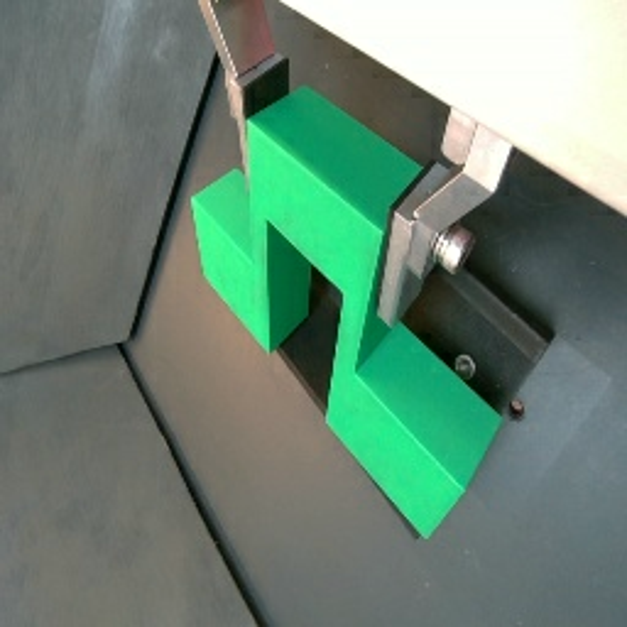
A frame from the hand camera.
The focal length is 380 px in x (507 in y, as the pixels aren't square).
how far is the spot at pixel <547, 547> from the spot at pixel <564, 562> in real life
Reply in plain English.
Best guess: 7 mm.
What distance separates the spot at pixel <128, 339> from the spot at pixel <454, 187>? Reply in plain English.
Best guess: 354 mm.
how much behind the spot at pixel <329, 368> is the spot at pixel <211, 397>
Reply in plain English.
Approximately 97 mm.
How far is the spot at pixel <128, 339> from where the picture was taken? Reply in plain English.
I'd say 375 mm.
How far away does the spot at pixel <564, 562> sit from the point where this was shot? Reply in plain English.
Around 168 mm.
dist the spot at pixel <216, 439> to the spot at pixel <211, 397>? Reply in plain English.
About 25 mm apart.
Is it the spot at pixel <547, 547> or the spot at pixel <454, 187> that's closer to the camera? Reply in plain English.
The spot at pixel <454, 187> sits closer.
the depth at the spot at pixel <216, 439>? Reply in plain English.
Estimated at 301 mm.
